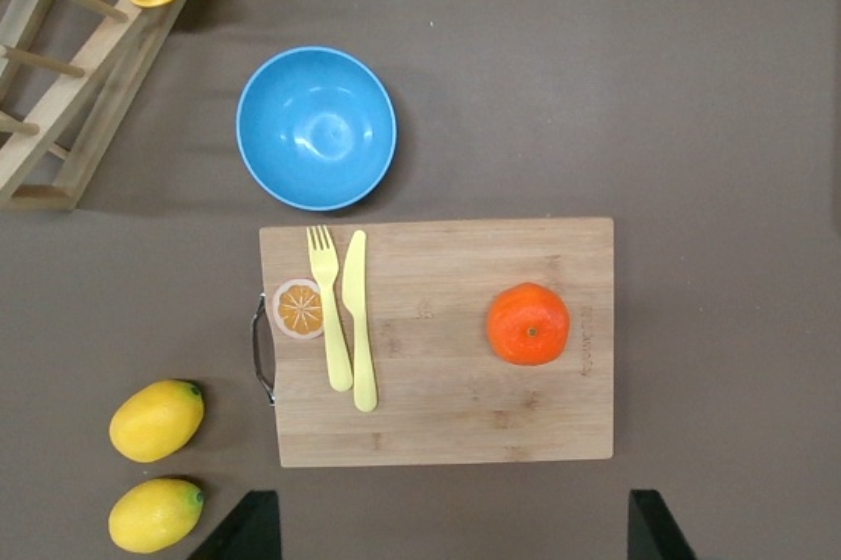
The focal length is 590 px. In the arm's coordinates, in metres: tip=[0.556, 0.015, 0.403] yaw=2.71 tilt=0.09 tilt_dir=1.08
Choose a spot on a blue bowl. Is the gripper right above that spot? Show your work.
Blue bowl: pixel (316, 121)
Spot straight below the gripper: (484, 270)
Gap right in the picture: about -0.149 m
Gap up in the picture: about 0.138 m
Picture right, in the arm's axes = (cos(yaw), sin(yaw)) = (cos(2.71), sin(2.71)) = (-0.908, 0.418)
Picture up, in the arm's axes = (-sin(yaw), cos(yaw)) = (-0.418, -0.908)
Move = gap right * picture right + gap up * picture up = -0.149 * (-0.908, 0.418) + 0.138 * (-0.418, -0.908) = (0.078, -0.188) m
Target = tip + move = (0.556, 0.015) + (0.078, -0.188) = (0.634, -0.173) m
Length of the move = sqrt(0.078^2 + (-0.188)^2) = 0.204 m
Lined up (within 0.02 m)? 0.204 >= 0.02, so no
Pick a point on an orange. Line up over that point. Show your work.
Orange: pixel (527, 325)
Spot straight below the gripper: (484, 270)
Gap right in the picture: about 0.036 m
Gap up in the picture: about -0.037 m
Picture right, in the arm's axes = (cos(yaw), sin(yaw)) = (cos(2.71), sin(2.71)) = (-0.908, 0.418)
Picture up, in the arm's axes = (-sin(yaw), cos(yaw)) = (-0.418, -0.908)
Move = gap right * picture right + gap up * picture up = 0.036 * (-0.908, 0.418) + (-0.037) * (-0.418, -0.908) = (-0.017, 0.049) m
Target = tip + move = (0.556, 0.015) + (-0.017, 0.049) = (0.539, 0.064) m
Length of the move = sqrt((-0.017)^2 + 0.049^2) = 0.052 m
Lined up already (within 0.02 m)? 0.052 >= 0.02, so no
